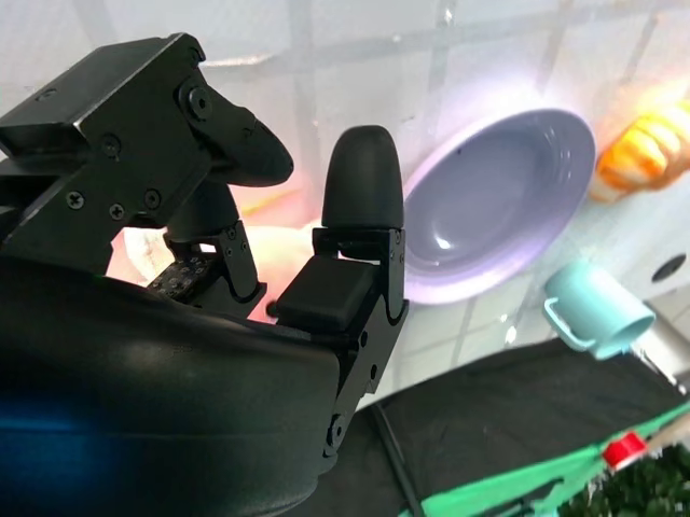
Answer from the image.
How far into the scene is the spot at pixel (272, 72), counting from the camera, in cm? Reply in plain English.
The camera sees the spot at pixel (272, 72) at a depth of 23.0cm.
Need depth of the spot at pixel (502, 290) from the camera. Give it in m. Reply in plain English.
The spot at pixel (502, 290) is at a depth of 0.498m.
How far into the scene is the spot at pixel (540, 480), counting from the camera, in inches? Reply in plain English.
The spot at pixel (540, 480) lies at roughly 35.6in from the camera.
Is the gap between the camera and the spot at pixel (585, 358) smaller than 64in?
yep
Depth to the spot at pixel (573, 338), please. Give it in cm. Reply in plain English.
The spot at pixel (573, 338) lies at roughly 45.4cm from the camera.
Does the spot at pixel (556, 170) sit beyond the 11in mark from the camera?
yep
